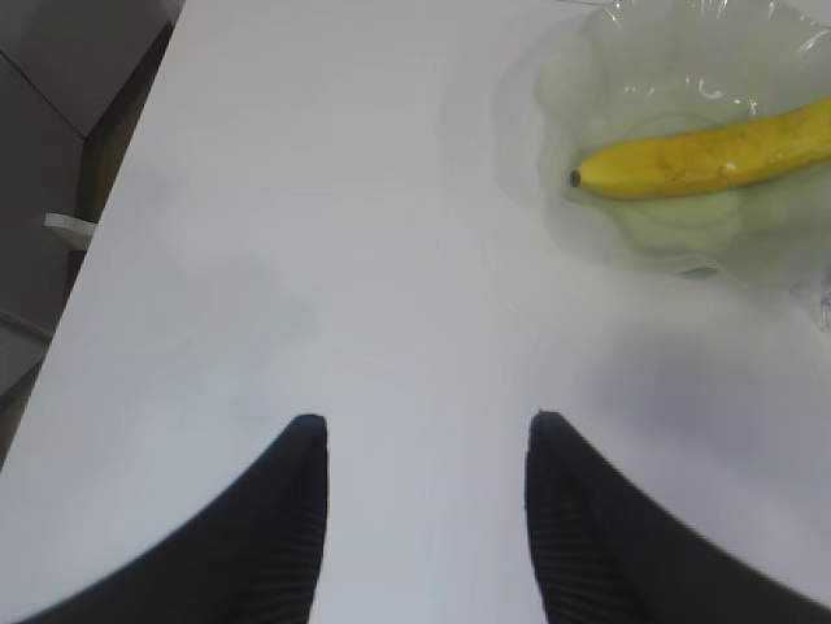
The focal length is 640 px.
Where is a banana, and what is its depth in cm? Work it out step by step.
Position in the image: (708, 155)
Endpoints: (703, 131), (716, 190)
Apparent span = √((716 − 703)² + (190 − 131)²) = 60 px
Actual span ≈ 3.9 cm
Distance = focal length × actual span ÷ apparent span = 640 × 3.9 ÷ 60 = 41.6 cm
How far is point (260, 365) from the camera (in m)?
0.407
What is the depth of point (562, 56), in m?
0.413
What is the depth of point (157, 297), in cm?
42.7
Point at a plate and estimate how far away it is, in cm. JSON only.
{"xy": [623, 78], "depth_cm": 44.7}
